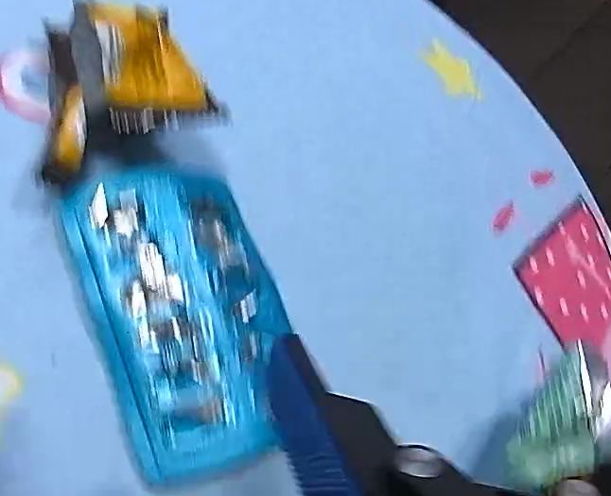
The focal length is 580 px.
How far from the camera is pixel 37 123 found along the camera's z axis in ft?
0.619

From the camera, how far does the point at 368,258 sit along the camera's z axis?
0.800ft

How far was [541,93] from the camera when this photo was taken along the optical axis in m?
1.400

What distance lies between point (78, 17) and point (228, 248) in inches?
3.74

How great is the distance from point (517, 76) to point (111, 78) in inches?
57.95

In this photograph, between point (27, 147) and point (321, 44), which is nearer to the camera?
point (27, 147)

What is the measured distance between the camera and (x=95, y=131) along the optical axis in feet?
0.619

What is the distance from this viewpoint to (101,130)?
0.619 ft

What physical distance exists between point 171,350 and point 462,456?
13.5 cm

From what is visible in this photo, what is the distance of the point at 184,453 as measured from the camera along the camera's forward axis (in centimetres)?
16.0

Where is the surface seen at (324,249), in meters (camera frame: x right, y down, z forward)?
(0.008, 0.001, 0.233)

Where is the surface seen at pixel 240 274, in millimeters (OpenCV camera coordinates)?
(-21, 9, 193)

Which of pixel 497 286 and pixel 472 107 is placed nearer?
pixel 497 286

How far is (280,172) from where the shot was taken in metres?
0.238

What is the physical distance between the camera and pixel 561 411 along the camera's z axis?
0.183 meters

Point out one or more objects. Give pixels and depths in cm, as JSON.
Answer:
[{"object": "blue blister pack", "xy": [175, 322], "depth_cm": 17.3}]

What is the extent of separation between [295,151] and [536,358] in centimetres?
16.1

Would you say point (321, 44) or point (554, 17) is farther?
point (554, 17)
